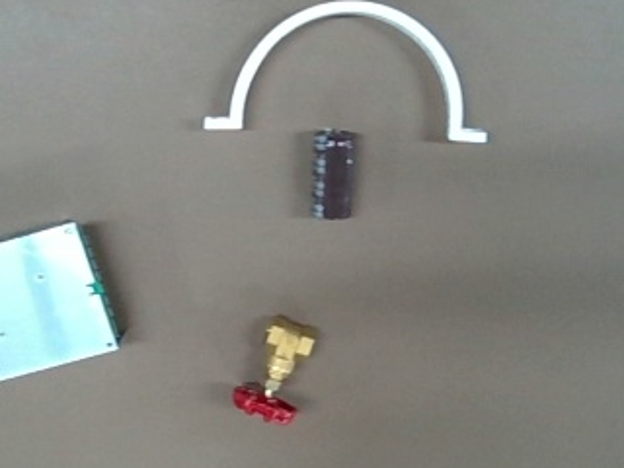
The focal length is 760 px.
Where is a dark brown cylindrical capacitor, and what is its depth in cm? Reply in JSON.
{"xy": [332, 145], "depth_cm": 53.1}
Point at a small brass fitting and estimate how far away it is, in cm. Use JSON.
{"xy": [289, 340], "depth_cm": 56.7}
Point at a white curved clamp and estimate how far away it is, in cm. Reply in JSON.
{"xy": [336, 8], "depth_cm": 51.1}
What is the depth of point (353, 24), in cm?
53.5
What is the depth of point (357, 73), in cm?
54.3
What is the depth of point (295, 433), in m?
0.607
